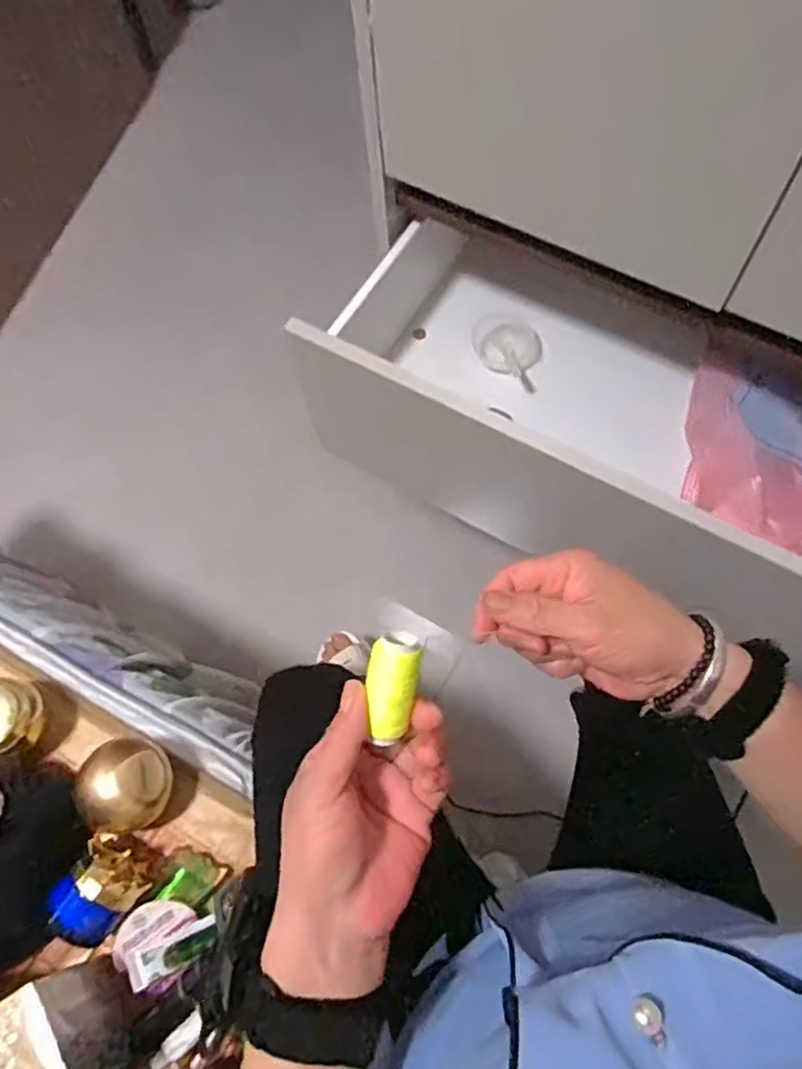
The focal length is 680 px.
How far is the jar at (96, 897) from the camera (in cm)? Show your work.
Edge pixels: (141, 840), (62, 941)
Real span ~ 10.4 cm
Span in the image = sqrt((141 - 62)**2 + (941 - 840)**2) = 128 px
Depth = focal length * real span / span in the image = 680 * 10.4 / 128 = 55.2 cm
